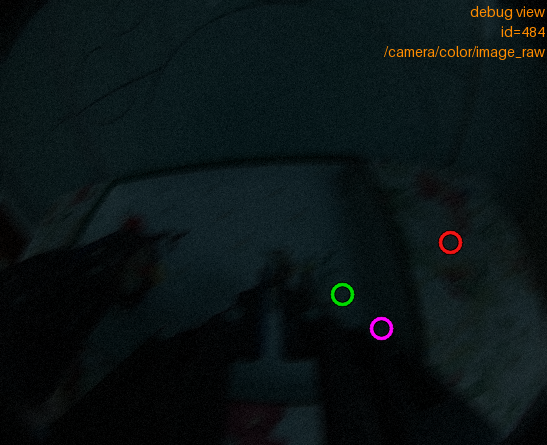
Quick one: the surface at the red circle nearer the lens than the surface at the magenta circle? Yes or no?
no
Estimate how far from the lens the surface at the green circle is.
14.7 centimeters
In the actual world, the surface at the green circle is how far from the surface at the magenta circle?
8.1 centimeters
